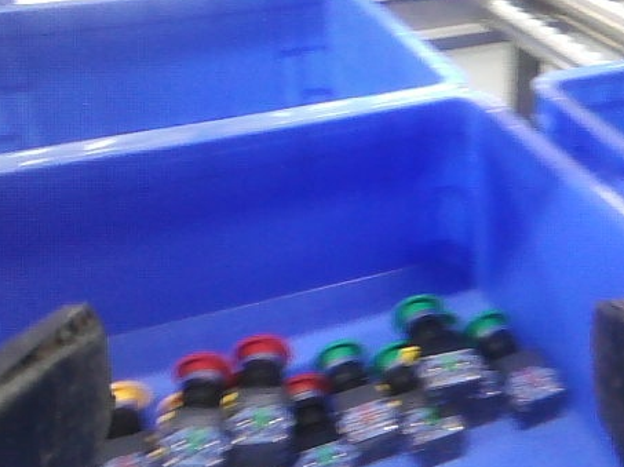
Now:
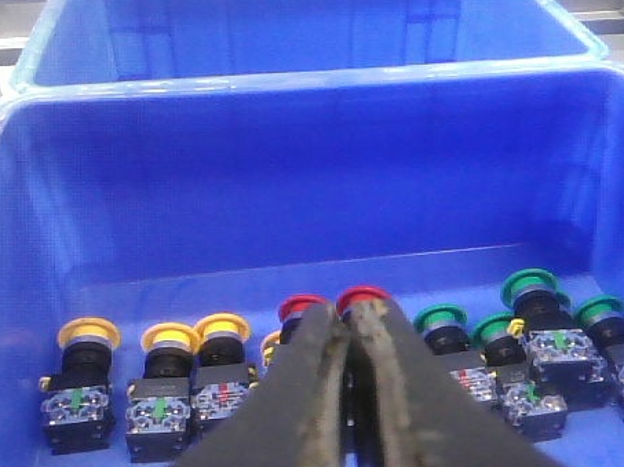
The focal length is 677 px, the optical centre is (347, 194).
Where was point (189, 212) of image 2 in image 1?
[69, 283]
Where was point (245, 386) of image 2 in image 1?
[144, 456]
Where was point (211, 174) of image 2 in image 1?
[88, 241]
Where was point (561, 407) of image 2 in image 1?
[457, 427]
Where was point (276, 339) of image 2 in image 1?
[177, 402]
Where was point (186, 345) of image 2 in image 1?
hidden
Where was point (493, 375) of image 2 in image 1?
[393, 404]
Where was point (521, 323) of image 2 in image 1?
[411, 350]
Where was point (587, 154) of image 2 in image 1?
[458, 177]
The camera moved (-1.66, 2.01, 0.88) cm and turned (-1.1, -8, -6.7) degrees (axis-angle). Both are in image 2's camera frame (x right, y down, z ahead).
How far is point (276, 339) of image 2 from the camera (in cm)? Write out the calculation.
Match in image 1: (177, 402)
Lens distortion: small
Corrected for the turn = (177, 402) rotated by (1.1, 8, 6.7) degrees = (254, 367)
Shift in y = 367 - 339 = 28 px
Pixels from centre = 367 - 194 = 173 px
Depth = (focal length * move down - pixels from centre * move ahead) / shift = (677 * 2.01 - 173 * 0.88) / 28 = (1360.77 - 152.24) / 28 = 1208.53 / 28 = 43.2 cm
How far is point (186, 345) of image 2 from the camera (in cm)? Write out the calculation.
Match in image 1: hidden, so can't triangulate
Estimated depth ~ 42.9 cm
